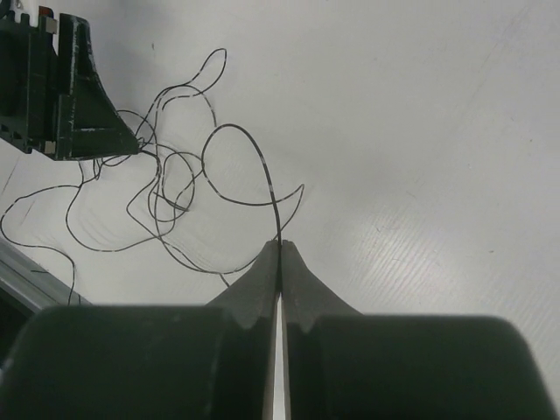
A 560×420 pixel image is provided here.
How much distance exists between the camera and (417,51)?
1.077ft

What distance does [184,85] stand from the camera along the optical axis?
0.355 m

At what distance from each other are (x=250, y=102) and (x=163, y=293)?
218 millimetres

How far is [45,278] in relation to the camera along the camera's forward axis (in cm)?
37.4

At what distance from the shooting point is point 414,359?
0.030m

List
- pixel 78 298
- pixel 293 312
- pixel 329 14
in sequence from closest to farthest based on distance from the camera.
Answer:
pixel 293 312 < pixel 329 14 < pixel 78 298

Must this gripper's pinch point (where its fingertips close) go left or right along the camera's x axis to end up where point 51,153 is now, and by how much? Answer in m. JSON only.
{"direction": "left", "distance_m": 0.166}

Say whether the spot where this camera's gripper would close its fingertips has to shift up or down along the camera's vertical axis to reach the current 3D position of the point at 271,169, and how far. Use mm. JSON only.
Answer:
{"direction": "up", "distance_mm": 59}

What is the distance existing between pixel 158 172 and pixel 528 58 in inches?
14.84

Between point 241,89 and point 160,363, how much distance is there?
1.141 ft

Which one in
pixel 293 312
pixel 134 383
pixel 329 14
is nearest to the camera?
pixel 134 383

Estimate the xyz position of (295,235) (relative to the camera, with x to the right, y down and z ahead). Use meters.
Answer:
(0.012, 0.025, 0.337)

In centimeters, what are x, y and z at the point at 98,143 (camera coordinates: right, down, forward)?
(-15.4, -5.6, 28.1)

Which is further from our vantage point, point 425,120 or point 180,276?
point 180,276

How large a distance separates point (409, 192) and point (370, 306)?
0.117 meters

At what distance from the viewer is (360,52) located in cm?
33.4

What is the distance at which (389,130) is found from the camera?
1.080 feet

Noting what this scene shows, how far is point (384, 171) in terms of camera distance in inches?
12.95

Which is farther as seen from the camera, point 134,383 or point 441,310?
point 441,310

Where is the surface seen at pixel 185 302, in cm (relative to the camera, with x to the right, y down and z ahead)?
(-10.2, 9.6, 35.0)

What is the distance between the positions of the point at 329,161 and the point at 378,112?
0.067 m

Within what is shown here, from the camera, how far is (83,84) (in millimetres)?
253

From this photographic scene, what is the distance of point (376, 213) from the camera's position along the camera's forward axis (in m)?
0.329

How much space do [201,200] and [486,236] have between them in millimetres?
279

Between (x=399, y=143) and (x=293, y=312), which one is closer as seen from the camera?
(x=293, y=312)

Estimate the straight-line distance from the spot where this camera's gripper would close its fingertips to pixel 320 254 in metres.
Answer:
0.190

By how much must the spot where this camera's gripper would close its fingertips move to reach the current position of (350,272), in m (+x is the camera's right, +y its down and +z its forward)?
(0.067, 0.043, 0.181)
